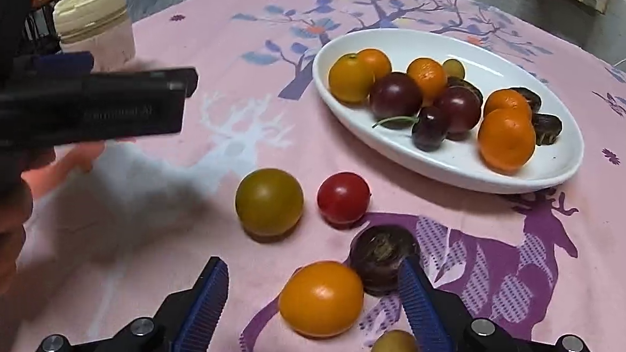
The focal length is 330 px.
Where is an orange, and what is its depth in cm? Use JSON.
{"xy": [322, 298], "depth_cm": 13.3}
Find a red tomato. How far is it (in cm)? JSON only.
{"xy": [343, 194], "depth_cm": 18.4}
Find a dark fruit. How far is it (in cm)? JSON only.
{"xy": [459, 103], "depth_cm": 22.8}
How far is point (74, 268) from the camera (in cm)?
15.9
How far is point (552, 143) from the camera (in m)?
0.246
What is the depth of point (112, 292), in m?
0.152
